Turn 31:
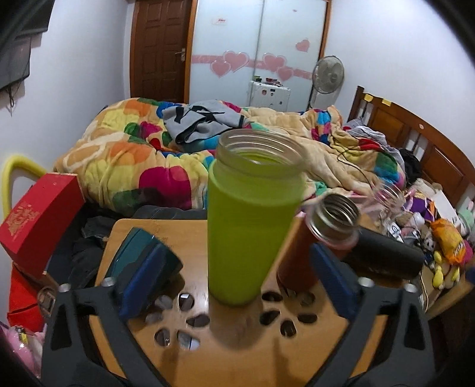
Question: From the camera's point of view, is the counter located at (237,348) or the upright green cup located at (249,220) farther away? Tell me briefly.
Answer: Farther: the counter

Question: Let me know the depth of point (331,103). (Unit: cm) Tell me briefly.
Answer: Roughly 169 centimetres from the viewpoint.

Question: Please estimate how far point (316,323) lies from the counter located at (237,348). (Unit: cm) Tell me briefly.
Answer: Looks like 10 centimetres.

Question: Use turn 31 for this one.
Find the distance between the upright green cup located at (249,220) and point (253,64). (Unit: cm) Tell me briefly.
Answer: Estimated: 214 centimetres.

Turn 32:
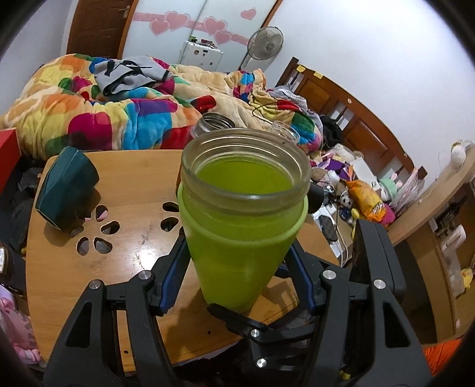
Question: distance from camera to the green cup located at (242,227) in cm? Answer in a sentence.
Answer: The camera is 7 centimetres from the green cup located at (242,227).

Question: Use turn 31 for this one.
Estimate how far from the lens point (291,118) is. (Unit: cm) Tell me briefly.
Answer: About 95 centimetres from the camera.

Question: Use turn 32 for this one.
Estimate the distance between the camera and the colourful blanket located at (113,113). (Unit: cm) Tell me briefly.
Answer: That's 37 centimetres.

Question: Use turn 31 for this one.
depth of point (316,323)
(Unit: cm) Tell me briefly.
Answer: That's 17 centimetres.

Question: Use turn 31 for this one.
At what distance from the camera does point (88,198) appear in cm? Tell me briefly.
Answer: Maybe 38 centimetres.

